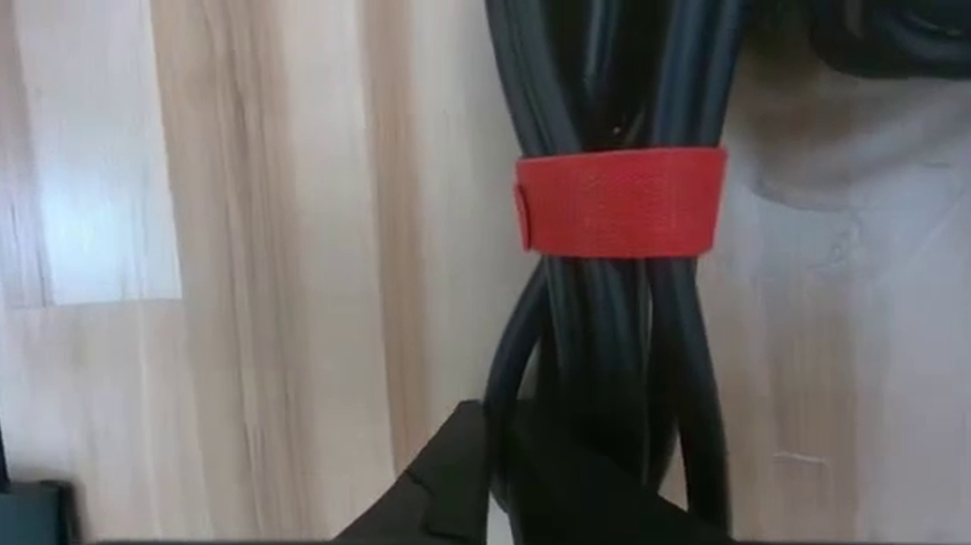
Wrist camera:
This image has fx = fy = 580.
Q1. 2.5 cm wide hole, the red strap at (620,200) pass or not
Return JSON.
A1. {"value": true}

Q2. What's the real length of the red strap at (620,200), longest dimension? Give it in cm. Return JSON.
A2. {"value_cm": 2.8}

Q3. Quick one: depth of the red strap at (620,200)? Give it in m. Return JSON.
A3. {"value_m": 0.078}

